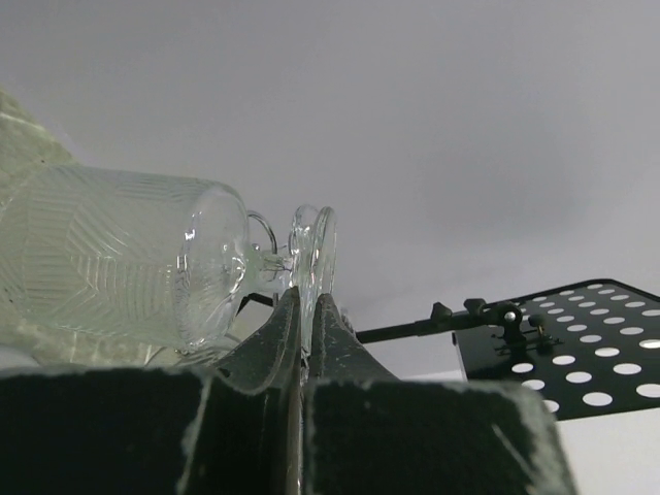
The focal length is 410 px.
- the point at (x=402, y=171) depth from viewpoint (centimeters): 59.0
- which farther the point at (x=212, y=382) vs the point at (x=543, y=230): point at (x=543, y=230)
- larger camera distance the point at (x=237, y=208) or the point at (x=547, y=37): point at (x=547, y=37)
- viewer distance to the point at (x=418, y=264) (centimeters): 75.8
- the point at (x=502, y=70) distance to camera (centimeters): 47.3
